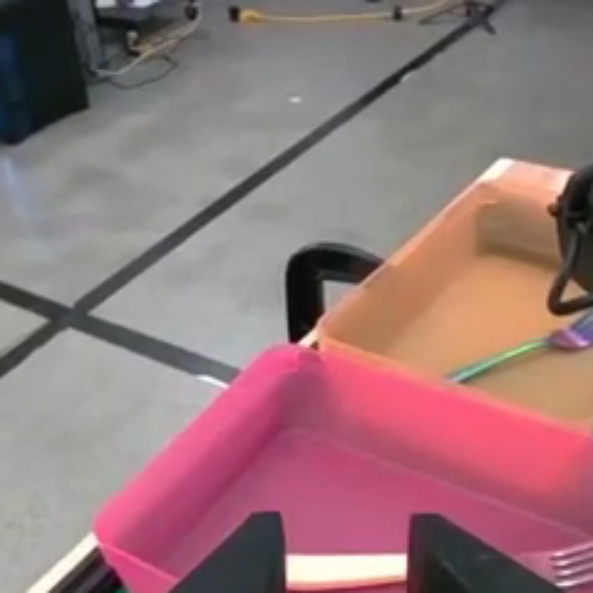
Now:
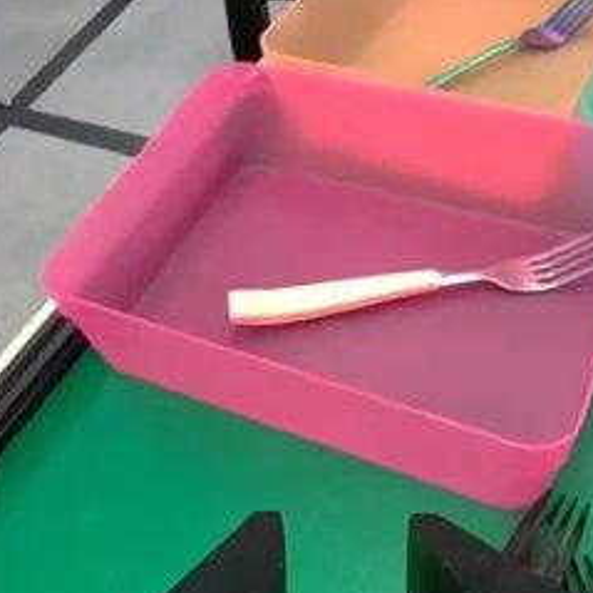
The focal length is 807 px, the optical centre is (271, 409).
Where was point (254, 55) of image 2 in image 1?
[306, 329]
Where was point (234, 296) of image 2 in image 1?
hidden
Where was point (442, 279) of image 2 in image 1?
hidden
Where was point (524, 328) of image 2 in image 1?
out of view
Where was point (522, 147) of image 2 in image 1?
[546, 452]
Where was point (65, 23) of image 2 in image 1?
[134, 244]
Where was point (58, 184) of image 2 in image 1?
[103, 387]
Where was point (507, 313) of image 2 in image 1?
out of view
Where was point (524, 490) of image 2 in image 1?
out of view
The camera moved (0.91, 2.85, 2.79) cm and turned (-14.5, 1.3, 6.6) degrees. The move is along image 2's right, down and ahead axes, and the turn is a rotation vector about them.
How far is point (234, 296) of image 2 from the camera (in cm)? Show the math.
Match in image 1: hidden, so can't triangulate
Estimated depth ≈ 42.4 cm
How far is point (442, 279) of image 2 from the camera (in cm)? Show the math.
Match in image 1: hidden, so can't triangulate
Estimated depth ≈ 41.8 cm
